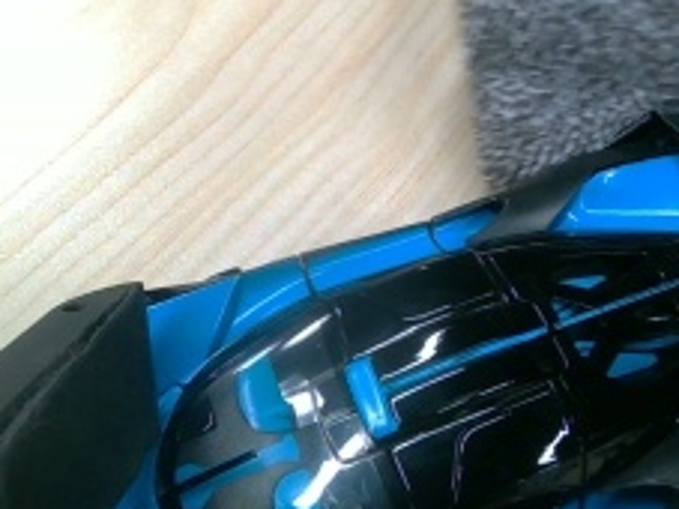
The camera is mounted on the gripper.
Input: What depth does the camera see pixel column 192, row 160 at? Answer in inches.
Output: 6.1in
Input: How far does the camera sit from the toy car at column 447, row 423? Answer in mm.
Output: 88mm
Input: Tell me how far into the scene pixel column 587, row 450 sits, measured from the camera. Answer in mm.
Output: 90mm
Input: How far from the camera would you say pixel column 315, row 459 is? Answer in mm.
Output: 91mm
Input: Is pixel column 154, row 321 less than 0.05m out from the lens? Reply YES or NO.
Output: NO
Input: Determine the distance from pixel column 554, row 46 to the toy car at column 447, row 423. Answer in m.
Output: 0.097m
